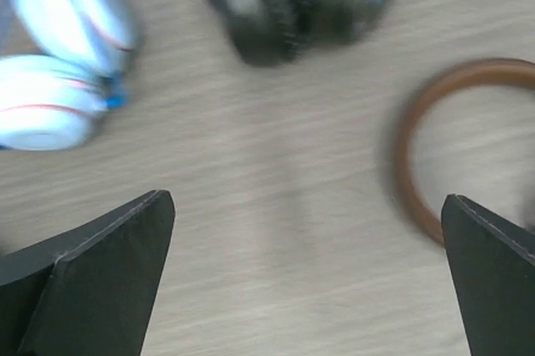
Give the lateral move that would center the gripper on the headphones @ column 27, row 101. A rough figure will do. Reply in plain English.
The left-right offset of the headphones @ column 27, row 101 with respect to the end effector is 20 cm to the left.
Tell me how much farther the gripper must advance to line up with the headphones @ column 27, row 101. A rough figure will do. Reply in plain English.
The headphones @ column 27, row 101 lies ahead of the gripper tips, along the gripper axis, by 15 cm.
